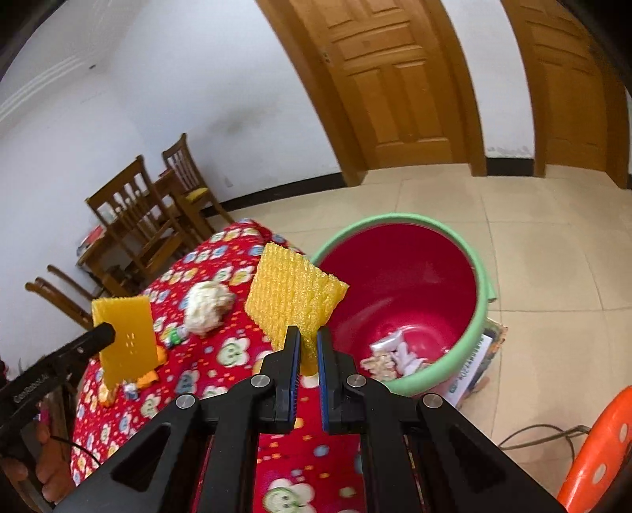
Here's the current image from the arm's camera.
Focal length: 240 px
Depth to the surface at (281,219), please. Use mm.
Roughly 1739 millimeters
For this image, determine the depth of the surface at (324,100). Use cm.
Roughly 125.1 centimeters
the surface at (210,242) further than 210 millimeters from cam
Yep
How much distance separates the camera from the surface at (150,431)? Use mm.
Roughly 46 millimeters
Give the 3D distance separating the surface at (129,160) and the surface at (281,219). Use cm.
Roughly 197.7 centimeters
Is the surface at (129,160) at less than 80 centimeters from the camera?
Nope
